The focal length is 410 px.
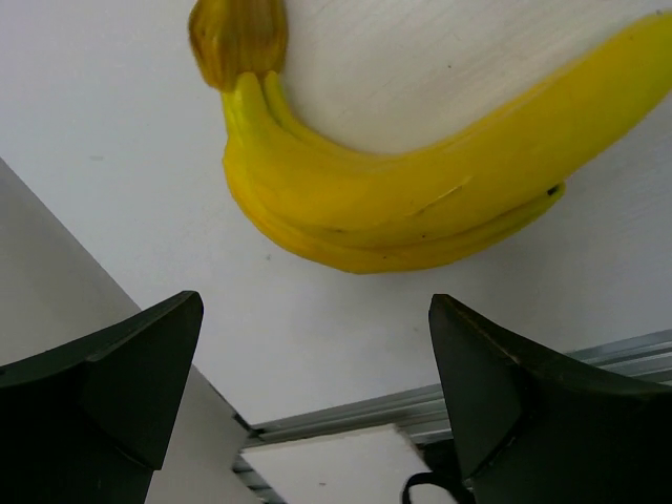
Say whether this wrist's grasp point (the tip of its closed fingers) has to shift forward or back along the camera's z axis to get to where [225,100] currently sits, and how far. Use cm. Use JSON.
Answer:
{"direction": "forward", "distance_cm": 2.1}

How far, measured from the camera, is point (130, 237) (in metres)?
0.31

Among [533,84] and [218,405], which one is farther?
[218,405]

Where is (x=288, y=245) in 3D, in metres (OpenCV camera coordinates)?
(-0.018, -0.005, 0.187)

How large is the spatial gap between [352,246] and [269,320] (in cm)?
15.9

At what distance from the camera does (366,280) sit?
0.825 feet

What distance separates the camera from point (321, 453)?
360 mm

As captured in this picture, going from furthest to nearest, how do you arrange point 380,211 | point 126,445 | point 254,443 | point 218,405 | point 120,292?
point 218,405, point 254,443, point 120,292, point 380,211, point 126,445

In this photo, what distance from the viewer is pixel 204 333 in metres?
0.34

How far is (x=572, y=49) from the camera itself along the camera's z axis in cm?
15.8

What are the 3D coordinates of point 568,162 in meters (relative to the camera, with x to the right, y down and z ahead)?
(0.072, -0.028, 0.122)

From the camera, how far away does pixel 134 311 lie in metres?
0.37

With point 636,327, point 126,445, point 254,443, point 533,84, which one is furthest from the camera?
point 254,443

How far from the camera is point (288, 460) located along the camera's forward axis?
0.39m

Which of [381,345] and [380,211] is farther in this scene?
[381,345]

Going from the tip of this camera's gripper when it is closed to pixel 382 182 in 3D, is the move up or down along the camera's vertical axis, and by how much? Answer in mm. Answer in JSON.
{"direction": "up", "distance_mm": 43}

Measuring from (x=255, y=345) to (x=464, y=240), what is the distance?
0.22 metres

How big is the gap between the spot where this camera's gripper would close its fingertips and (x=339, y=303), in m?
0.12

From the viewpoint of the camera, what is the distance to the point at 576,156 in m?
0.12

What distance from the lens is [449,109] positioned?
0.18 metres

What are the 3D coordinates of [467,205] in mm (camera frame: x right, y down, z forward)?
(45, -16, 134)

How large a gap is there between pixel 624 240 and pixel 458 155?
0.364ft

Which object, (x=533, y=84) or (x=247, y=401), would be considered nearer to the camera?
(x=533, y=84)

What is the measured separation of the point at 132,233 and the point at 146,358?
0.737 feet

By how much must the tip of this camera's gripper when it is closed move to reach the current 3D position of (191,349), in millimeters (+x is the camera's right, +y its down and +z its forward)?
(-42, 16, -6)

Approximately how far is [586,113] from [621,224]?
94 millimetres

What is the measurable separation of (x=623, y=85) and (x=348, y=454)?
0.32 meters
